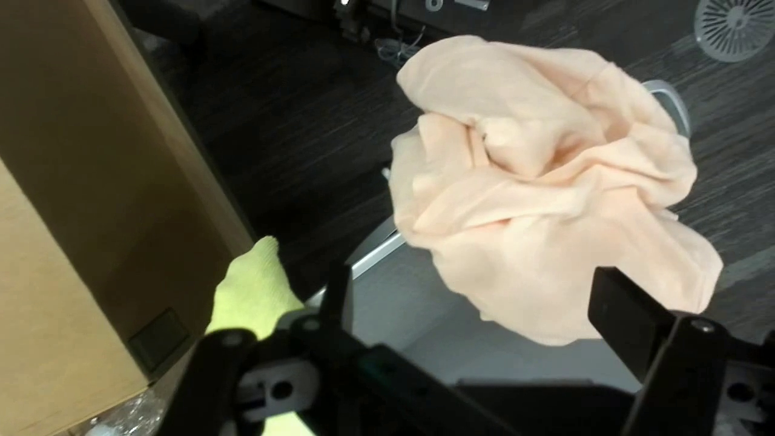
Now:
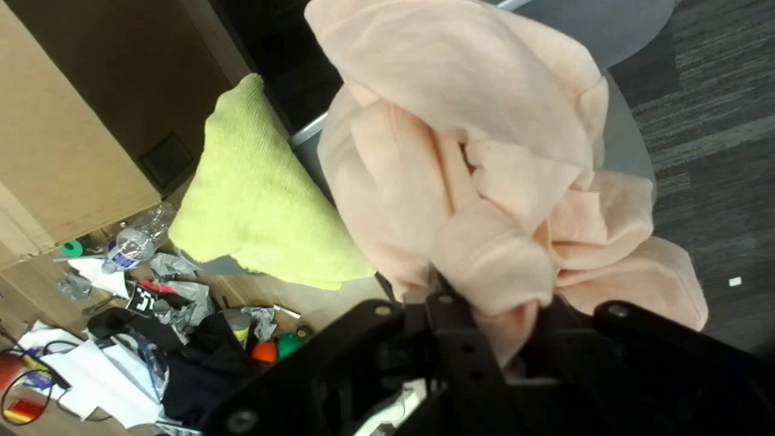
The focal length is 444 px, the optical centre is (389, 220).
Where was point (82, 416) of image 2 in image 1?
out of view
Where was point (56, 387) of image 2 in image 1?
out of view
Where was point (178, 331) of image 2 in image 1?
out of view
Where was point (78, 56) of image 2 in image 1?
[80, 234]
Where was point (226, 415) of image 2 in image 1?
on the gripper
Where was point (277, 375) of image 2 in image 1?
on the gripper
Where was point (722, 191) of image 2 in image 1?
[736, 334]
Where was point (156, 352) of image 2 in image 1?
out of view
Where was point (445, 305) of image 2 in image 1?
on the gripper
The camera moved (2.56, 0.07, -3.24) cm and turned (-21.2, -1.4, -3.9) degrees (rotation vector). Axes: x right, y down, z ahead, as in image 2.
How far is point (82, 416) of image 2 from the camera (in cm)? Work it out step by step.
Same point in image 1: out of view, so can't triangulate
Estimated depth ≈ 116.5 cm
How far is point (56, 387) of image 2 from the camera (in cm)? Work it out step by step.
Same point in image 1: out of view, so can't triangulate
Estimated depth ≈ 110.9 cm
